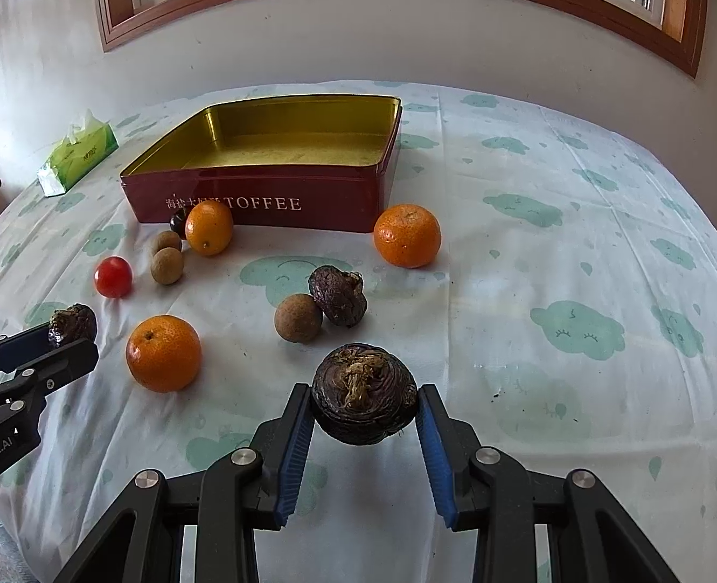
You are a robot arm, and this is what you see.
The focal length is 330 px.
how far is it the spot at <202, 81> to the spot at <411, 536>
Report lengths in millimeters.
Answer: They're about 950 millimeters apart.
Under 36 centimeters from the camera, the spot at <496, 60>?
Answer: no
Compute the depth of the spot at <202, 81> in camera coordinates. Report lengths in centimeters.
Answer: Roughly 65.9 centimeters.
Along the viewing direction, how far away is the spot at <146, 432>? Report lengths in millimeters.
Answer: The spot at <146, 432> sits about 136 millimeters away.
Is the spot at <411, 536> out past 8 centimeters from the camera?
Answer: yes
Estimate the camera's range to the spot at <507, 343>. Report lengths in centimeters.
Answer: Its depth is about 16.8 centimeters.
